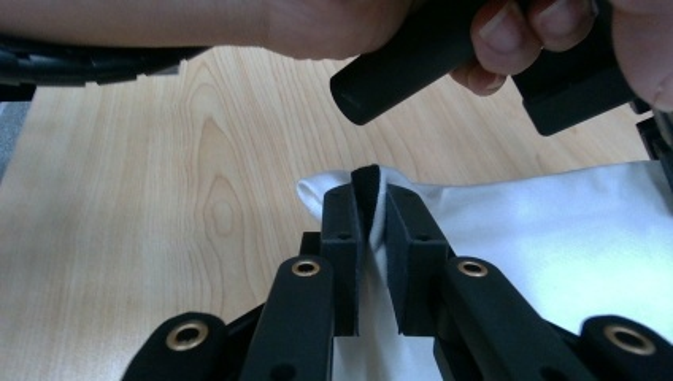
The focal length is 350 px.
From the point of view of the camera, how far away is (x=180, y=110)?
257 millimetres

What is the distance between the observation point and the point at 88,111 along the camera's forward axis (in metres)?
0.249

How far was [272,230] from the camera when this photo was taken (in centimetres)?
20.1

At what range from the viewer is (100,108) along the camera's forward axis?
251 millimetres

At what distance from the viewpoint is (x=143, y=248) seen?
18.7 centimetres

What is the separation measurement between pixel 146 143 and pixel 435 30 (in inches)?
8.07

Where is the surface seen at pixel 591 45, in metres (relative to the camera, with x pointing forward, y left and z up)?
(0.106, -0.079, 0.045)

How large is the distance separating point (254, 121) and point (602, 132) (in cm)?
28.3

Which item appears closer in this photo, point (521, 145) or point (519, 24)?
point (519, 24)

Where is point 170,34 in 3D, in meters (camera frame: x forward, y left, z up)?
(0.079, 0.038, 0.036)

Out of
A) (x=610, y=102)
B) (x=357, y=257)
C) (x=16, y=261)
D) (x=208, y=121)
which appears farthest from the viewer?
(x=208, y=121)

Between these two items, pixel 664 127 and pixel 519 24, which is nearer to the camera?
pixel 519 24

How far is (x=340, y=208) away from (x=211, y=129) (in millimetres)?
186

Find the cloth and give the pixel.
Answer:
[548, 221]

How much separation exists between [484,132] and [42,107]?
0.331 meters

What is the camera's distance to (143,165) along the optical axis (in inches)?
8.76

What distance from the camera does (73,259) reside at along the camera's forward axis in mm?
180

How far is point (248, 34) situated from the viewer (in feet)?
0.279
